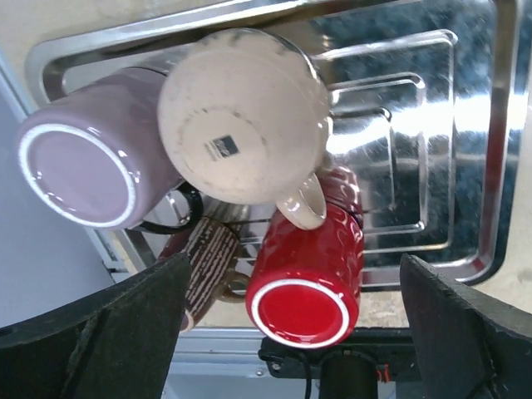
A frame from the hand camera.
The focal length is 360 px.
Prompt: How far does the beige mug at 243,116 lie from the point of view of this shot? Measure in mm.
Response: ~172 mm.

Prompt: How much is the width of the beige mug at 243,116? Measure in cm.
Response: ~9.2 cm.

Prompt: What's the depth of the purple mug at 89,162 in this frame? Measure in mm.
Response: ~201 mm.

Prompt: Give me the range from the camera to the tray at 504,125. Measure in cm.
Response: ~24.6 cm.

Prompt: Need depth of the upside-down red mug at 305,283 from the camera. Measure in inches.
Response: ~9.2 in.

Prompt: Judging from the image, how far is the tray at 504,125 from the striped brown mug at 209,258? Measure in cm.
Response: ~24.5 cm.

